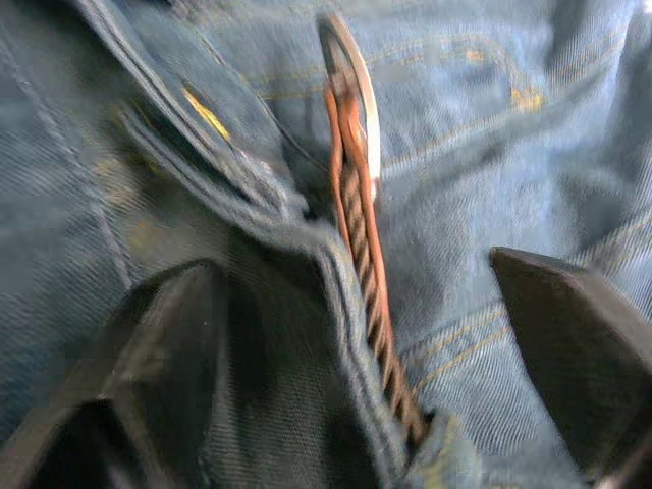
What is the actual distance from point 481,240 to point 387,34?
0.098 m

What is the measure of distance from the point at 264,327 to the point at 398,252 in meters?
0.048

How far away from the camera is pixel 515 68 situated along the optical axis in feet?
0.629

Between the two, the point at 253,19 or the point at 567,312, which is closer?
the point at 567,312

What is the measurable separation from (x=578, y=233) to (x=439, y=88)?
8.3cm

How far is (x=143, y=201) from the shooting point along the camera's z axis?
0.099 meters

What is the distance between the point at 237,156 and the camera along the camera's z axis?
10.0cm

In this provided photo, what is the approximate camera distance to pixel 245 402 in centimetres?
9.0

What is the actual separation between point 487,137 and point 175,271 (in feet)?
0.447

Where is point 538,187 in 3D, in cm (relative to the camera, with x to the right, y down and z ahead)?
(9.0, -2.1, 16.5)

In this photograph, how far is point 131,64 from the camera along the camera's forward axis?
0.325 feet

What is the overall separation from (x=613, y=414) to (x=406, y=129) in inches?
4.30

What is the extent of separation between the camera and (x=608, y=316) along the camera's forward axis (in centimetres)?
6.4

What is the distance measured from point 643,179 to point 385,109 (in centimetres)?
13.3

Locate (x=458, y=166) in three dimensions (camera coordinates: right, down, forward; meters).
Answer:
(0.051, -0.027, 0.149)

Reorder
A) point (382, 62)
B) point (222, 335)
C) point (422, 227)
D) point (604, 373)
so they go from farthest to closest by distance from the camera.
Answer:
point (382, 62) > point (422, 227) > point (222, 335) > point (604, 373)

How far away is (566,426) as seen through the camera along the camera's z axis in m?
0.070

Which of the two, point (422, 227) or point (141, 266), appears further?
point (422, 227)

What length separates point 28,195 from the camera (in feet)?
0.297

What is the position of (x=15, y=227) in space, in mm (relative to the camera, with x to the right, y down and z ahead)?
(-68, -2, 87)

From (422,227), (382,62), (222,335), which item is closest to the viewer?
(222,335)

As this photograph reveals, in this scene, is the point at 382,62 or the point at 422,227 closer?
the point at 422,227

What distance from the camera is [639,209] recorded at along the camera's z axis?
17.2cm
